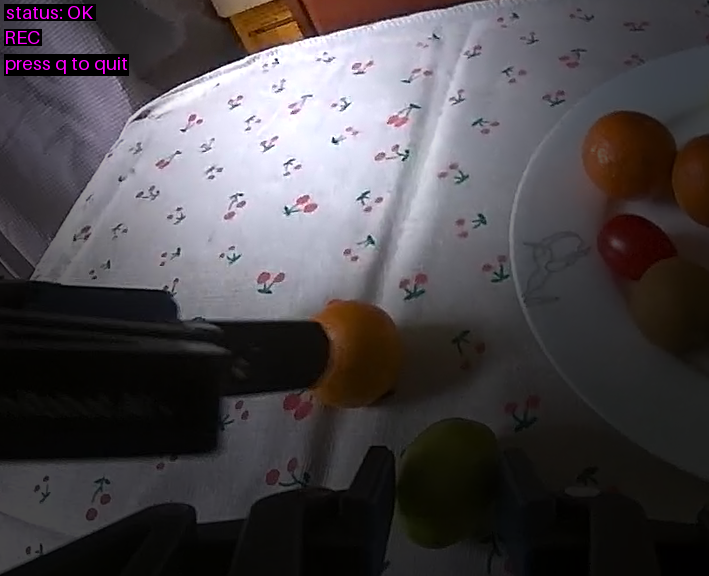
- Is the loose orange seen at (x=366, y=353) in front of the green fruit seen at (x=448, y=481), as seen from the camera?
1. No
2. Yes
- 1
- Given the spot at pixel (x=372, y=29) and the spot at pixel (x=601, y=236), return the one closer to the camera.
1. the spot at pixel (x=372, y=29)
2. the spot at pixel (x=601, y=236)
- 2
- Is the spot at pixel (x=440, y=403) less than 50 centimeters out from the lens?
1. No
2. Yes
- 2
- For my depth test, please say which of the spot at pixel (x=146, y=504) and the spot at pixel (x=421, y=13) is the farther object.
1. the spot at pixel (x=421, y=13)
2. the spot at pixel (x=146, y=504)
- 1
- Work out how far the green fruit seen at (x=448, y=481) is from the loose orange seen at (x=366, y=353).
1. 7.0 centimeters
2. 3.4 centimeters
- 1
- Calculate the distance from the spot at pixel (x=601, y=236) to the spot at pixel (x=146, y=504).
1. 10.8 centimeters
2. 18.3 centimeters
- 2
